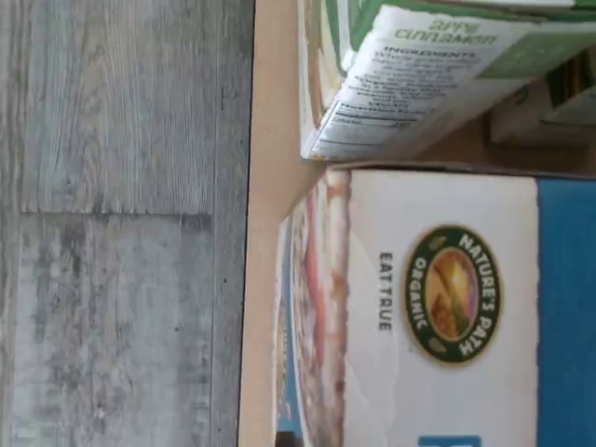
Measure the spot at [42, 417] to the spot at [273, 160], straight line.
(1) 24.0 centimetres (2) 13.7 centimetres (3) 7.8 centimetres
1
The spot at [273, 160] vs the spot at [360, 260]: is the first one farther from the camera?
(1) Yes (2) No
1
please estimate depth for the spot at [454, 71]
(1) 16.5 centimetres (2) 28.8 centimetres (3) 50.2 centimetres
1
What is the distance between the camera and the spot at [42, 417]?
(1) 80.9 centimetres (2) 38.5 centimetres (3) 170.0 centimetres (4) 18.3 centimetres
2
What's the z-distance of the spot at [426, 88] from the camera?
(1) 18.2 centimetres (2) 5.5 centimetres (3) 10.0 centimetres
1
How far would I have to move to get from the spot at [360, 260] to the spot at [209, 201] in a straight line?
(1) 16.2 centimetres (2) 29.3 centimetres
2
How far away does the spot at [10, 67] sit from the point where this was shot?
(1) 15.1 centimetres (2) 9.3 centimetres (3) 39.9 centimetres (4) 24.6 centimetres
3
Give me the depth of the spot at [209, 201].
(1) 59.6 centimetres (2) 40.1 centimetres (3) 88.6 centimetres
2
